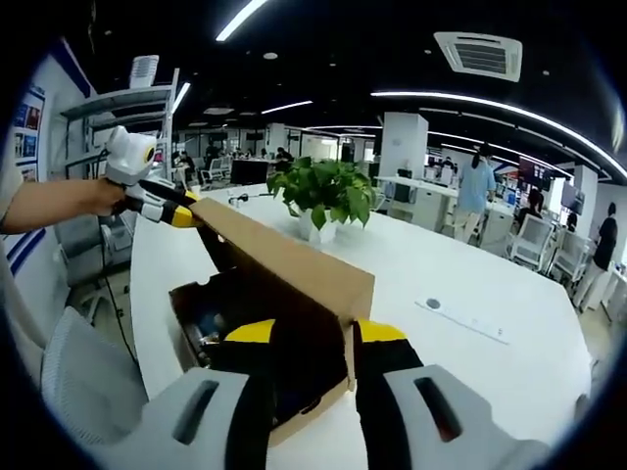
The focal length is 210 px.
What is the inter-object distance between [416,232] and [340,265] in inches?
34.96

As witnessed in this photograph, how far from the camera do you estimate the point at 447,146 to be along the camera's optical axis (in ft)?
16.950

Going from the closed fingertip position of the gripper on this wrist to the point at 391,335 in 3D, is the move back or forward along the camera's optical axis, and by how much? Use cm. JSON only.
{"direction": "back", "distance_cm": 4.5}

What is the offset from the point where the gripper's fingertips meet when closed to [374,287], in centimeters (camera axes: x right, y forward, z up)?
(14.4, 37.9, -8.9)

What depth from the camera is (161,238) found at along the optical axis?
2.203 ft

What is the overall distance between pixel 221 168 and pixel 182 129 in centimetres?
257.6

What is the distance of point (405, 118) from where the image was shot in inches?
178.20

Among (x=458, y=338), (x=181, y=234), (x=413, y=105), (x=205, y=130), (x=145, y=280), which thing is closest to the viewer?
(x=458, y=338)

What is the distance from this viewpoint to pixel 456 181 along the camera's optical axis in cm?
413.3

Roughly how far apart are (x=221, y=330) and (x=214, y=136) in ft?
23.159

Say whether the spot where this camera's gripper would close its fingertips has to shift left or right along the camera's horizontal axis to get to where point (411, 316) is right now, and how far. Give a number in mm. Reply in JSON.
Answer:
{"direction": "right", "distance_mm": 207}

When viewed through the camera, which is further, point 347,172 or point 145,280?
point 347,172

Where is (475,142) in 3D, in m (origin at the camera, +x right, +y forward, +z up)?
(4.717, 4.261, 2.619)

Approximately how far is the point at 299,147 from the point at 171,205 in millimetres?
6221

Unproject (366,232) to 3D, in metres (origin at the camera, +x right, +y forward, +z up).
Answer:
(0.222, 0.863, -0.004)

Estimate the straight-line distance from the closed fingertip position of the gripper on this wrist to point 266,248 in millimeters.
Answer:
71

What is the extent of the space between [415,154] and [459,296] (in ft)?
17.260

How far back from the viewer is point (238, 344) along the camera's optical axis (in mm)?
79

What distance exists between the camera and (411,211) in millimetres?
4050

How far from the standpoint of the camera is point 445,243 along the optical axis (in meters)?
0.795

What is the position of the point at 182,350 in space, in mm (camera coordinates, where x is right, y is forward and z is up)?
(-238, 271, -214)

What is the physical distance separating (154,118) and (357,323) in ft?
13.333

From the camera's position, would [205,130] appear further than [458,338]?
Yes

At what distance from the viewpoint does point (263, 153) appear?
19.263 ft

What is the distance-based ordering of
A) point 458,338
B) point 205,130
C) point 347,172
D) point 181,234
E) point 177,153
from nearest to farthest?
point 458,338, point 347,172, point 181,234, point 177,153, point 205,130

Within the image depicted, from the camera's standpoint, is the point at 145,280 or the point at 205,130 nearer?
the point at 145,280

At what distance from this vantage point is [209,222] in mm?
220
